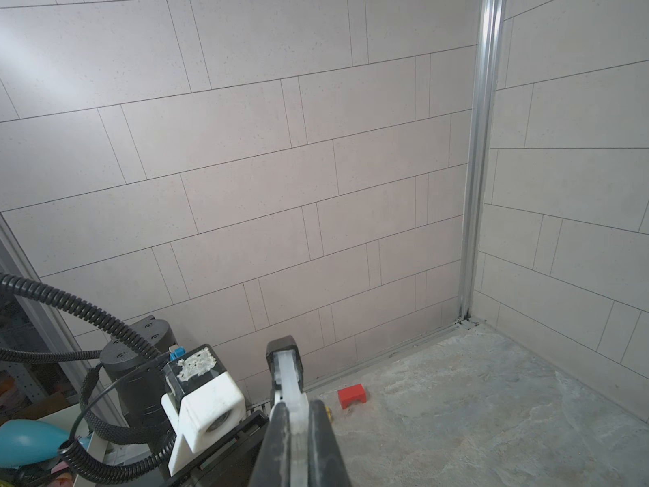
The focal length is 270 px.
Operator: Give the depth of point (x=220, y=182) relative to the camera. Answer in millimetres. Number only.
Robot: 546
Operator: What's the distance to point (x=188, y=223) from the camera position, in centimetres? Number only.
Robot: 54.2
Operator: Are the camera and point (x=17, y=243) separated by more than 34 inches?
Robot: No.
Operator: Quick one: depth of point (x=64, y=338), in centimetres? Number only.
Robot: 48.8
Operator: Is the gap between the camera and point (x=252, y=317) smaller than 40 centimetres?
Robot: No.
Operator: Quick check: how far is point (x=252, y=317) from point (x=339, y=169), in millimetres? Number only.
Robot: 390
